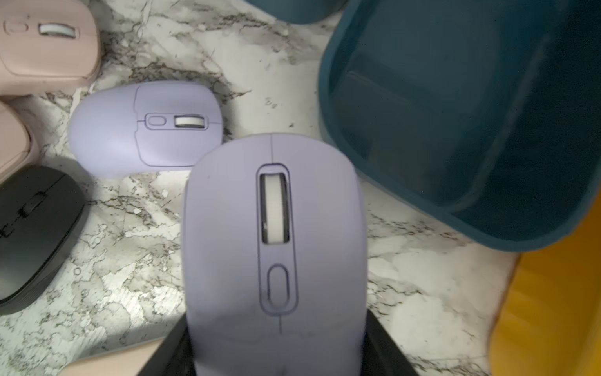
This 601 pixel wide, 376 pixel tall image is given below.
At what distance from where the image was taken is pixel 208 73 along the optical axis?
0.20 meters

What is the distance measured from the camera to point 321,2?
0.18 meters

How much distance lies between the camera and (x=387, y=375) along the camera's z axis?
7.0 cm

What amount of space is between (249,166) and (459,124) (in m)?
0.20

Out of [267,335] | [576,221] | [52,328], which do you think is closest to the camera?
[267,335]

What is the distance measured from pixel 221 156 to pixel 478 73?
236 mm

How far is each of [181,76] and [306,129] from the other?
0.342 ft

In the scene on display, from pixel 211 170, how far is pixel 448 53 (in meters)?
0.23

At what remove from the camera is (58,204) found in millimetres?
165

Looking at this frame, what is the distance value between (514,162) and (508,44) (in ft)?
0.30

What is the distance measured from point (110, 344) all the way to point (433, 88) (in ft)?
0.99

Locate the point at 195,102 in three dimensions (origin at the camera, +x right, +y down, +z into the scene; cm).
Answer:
(-7.2, -5.4, 17.2)

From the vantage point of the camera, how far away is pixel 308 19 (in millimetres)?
198

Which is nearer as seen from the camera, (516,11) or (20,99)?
(20,99)

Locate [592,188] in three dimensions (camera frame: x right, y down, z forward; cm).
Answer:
(16.0, 0.0, 15.6)

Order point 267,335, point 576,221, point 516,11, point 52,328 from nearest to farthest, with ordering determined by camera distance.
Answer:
1. point 267,335
2. point 576,221
3. point 52,328
4. point 516,11

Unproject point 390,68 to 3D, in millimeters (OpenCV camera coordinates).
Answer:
(70, -89, 211)

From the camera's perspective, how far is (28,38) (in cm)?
15.4

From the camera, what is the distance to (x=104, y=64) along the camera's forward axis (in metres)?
0.19

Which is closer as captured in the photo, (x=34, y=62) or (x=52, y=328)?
(x=34, y=62)

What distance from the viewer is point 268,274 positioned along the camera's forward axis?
0.07 metres

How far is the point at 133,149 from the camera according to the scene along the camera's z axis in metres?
0.16
